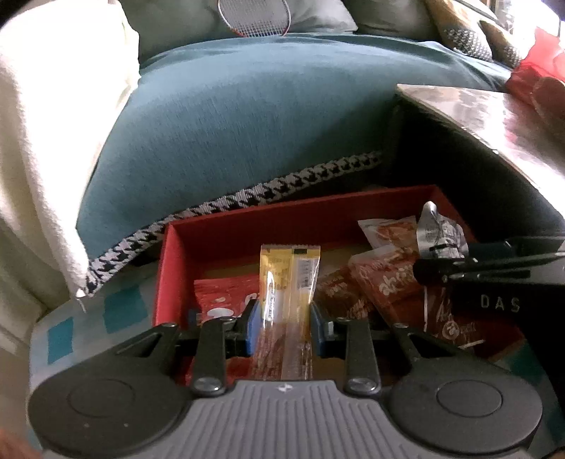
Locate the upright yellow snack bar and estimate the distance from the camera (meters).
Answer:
(287, 279), 0.158 meters

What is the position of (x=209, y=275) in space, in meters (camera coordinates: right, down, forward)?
(-0.081, 0.034, 0.271)

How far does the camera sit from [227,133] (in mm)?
215

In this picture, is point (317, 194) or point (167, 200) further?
point (317, 194)

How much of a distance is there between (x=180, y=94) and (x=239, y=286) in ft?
0.659

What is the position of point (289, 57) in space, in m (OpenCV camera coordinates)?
(0.004, -0.267, 0.311)

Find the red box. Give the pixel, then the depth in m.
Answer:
(247, 226), 0.247 m

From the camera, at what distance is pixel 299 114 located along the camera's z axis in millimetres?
233

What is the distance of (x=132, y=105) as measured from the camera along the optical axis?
24.3 centimetres

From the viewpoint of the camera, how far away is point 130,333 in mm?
228

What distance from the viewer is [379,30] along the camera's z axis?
71.7cm

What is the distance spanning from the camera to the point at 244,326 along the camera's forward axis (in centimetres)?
10.5

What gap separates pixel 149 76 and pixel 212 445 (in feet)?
1.670

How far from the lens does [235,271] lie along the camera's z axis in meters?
0.273

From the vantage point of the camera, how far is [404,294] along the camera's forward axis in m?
0.197

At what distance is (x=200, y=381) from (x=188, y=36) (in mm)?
736

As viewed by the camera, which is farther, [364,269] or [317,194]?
[317,194]

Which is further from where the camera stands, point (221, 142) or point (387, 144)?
point (387, 144)

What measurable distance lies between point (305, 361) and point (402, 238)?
0.158 meters
